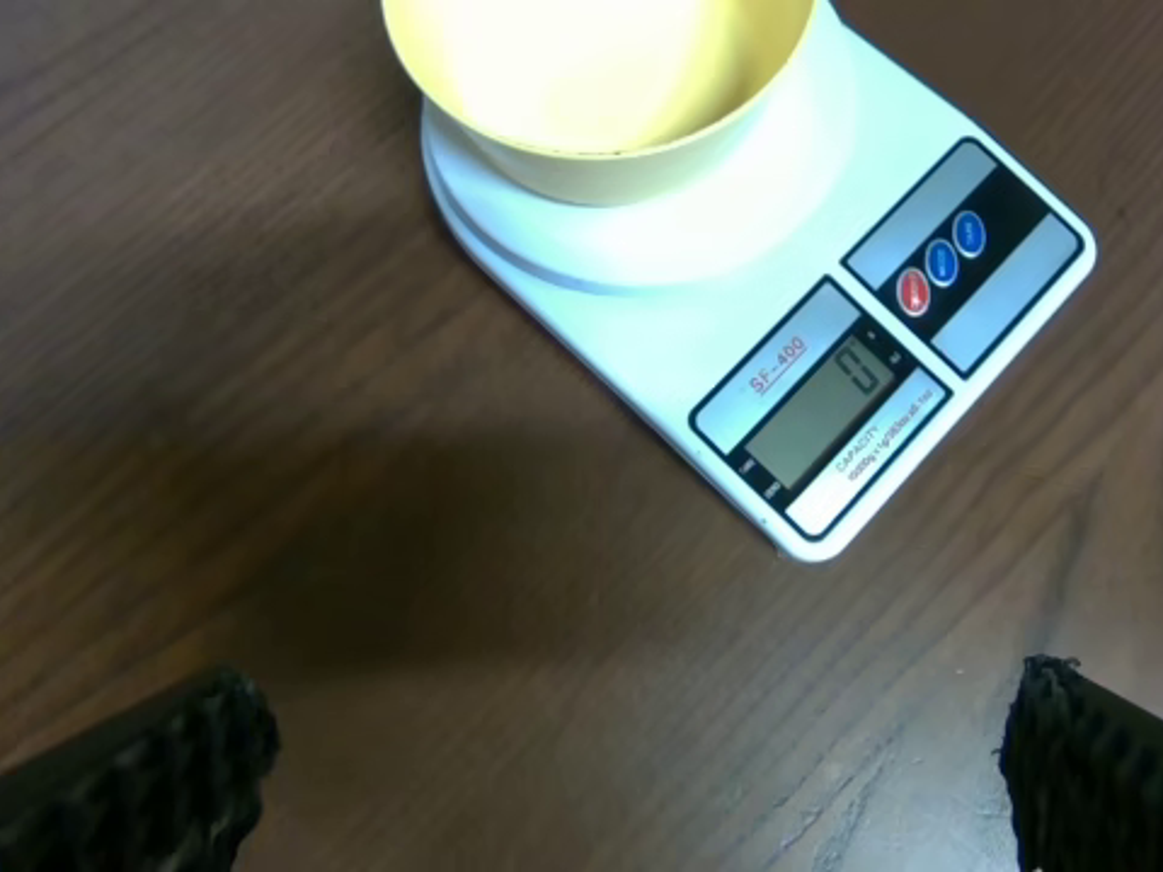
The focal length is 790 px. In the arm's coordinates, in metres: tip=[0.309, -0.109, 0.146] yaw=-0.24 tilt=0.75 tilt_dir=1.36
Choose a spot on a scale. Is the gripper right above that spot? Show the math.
Scale: at (800, 303)
Going straight down, the gripper lands at: (650, 691)
Offset right in the picture ≈ 0.047 m
Offset up in the picture ≈ 0.119 m
Picture right, in the arm's axes = (cos(yaw), sin(yaw)) = (cos(-0.24), sin(-0.24)) = (0.971, -0.238)
Picture up, in the arm's axes = (-sin(yaw), cos(yaw)) = (0.238, 0.971)
Move = offset right × picture right + offset up × picture up = 0.047 × (0.971, -0.238) + 0.119 × (0.238, 0.971) = (0.074, 0.104) m
New position = tip + move = (0.309, -0.109) + (0.074, 0.104) = (0.383, -0.005) m
Distance to move = √(0.074² + 0.104²) = 0.128 m
Lined up (within 0.02 m)? 0.128 ≥ 0.02, so no
